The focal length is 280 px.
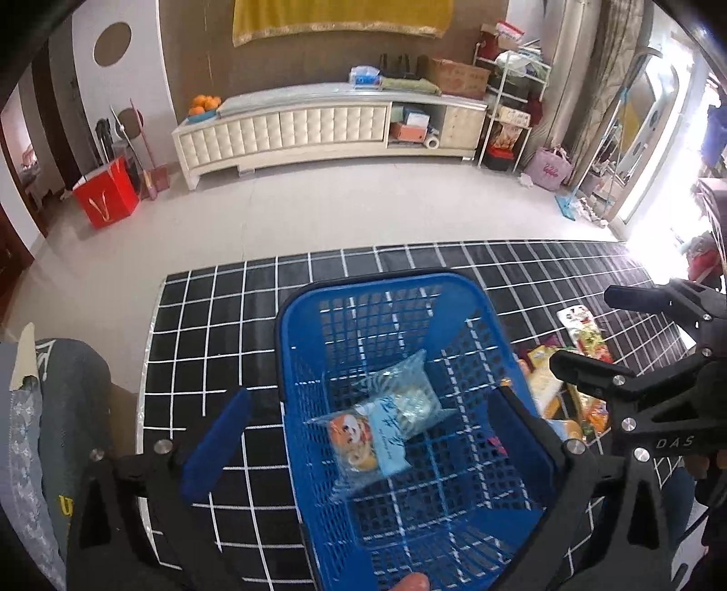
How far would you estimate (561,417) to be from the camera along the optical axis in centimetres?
28.2

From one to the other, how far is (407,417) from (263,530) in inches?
7.78

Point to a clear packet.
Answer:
[409,391]

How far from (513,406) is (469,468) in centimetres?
22.6

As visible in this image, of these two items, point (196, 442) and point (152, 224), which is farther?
point (152, 224)

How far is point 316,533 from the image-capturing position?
124 mm

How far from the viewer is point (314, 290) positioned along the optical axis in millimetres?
217

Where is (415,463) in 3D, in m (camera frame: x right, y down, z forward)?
(0.050, 0.167, 0.256)

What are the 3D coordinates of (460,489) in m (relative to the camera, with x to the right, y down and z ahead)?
(0.099, 0.197, 0.238)

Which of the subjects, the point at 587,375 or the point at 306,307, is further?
the point at 306,307

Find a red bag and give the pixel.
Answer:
(107,198)

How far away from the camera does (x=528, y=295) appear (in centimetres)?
39.2

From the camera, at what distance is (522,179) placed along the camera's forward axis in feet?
4.636

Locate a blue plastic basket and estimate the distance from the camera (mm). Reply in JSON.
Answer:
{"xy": [291, 346], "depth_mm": 199}

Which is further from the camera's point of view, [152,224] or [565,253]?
[152,224]

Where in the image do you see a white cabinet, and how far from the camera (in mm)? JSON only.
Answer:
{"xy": [291, 132], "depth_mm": 1145}

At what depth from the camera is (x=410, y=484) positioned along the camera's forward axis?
0.243m

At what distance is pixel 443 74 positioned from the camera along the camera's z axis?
1.046m

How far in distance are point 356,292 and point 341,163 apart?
136.3cm

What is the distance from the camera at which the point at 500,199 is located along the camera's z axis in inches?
51.12

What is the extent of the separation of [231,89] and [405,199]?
1.195 m
